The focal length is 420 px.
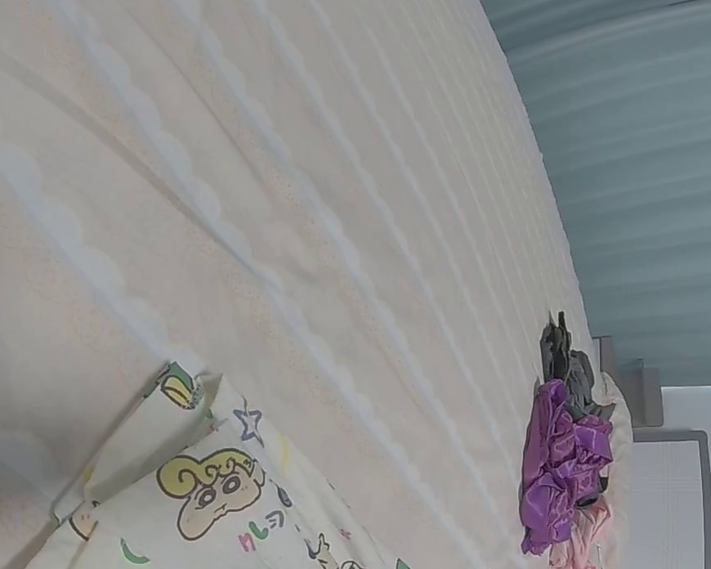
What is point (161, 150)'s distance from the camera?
213mm

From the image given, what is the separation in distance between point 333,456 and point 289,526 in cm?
7.7

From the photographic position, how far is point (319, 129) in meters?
0.328

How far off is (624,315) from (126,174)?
200.6 cm

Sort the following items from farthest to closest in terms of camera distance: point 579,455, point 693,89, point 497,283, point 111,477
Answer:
point 693,89 → point 579,455 → point 497,283 → point 111,477

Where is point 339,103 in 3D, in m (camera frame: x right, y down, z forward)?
(-0.013, -0.154, 0.359)

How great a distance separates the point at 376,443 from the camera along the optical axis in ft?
0.972

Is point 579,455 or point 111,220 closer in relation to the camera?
point 111,220

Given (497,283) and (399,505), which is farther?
(497,283)

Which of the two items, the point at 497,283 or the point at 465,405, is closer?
the point at 465,405

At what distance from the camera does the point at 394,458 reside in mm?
310

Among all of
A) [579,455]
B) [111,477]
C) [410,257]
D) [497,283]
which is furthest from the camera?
[579,455]

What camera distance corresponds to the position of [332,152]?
334mm

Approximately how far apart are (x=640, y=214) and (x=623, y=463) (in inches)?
36.66

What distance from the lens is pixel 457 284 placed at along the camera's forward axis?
472 millimetres

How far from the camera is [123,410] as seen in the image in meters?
0.163

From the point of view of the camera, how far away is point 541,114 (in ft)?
4.479

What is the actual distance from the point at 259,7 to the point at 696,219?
165.1 cm

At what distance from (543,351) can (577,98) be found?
3.221 feet

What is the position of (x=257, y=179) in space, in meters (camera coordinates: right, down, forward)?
(-0.060, -0.066, 0.263)

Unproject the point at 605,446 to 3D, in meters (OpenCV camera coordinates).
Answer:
(0.467, 0.278, 0.674)

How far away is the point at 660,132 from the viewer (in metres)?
1.226

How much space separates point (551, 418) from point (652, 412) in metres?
1.602
